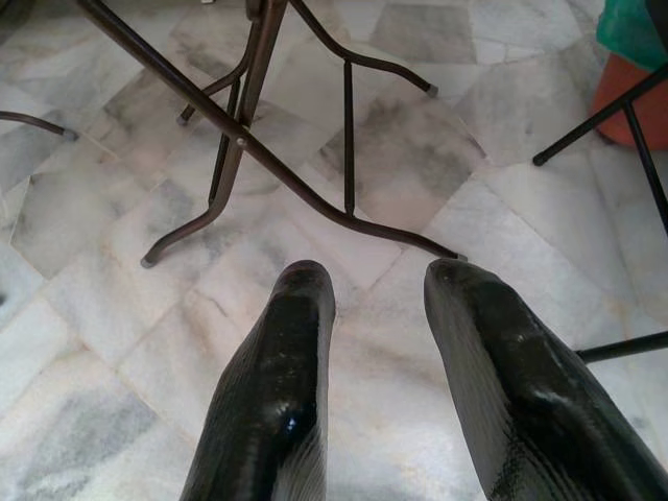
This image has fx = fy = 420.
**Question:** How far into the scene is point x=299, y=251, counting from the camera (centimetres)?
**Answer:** 83.4 cm.

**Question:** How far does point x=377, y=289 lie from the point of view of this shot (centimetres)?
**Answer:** 77.1 cm.

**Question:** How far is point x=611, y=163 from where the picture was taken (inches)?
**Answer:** 33.8 in.

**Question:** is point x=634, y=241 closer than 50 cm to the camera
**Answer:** No.

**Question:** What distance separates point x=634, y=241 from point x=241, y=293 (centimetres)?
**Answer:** 74.2 cm.

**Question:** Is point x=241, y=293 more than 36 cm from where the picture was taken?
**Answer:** Yes.

